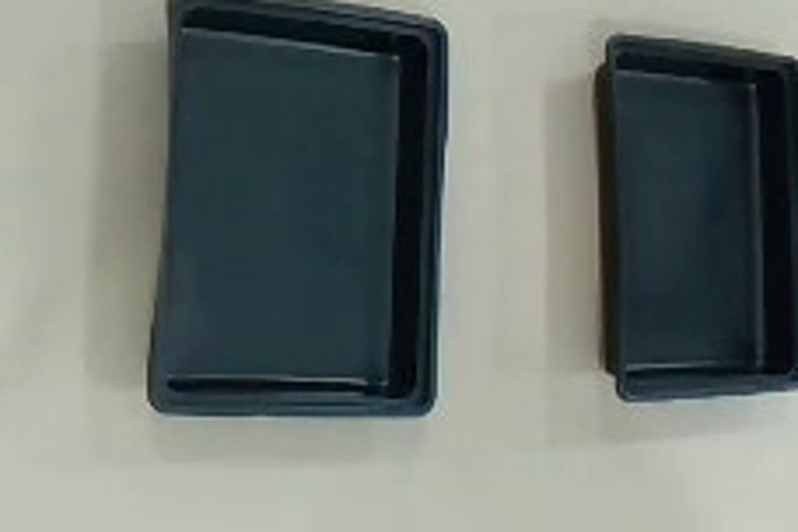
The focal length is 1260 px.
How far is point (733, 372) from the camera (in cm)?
67.5
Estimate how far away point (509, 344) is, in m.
0.638
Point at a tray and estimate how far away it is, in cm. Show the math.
Location: (306, 103)
Endpoints: (165, 198), (438, 213)
Size in the image = √((438 - 165)² + (213 - 198)²) = 273 px
Real size ≈ 12.9 cm
Depth = focal length × real size / size in the image = 1260 × 12.9 / 273 = 59.5 cm
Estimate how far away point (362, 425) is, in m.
0.614
